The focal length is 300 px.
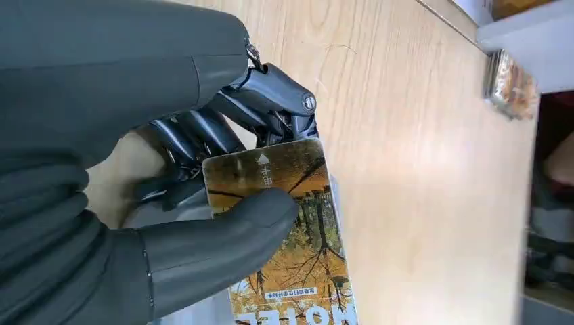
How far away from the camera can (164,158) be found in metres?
0.16
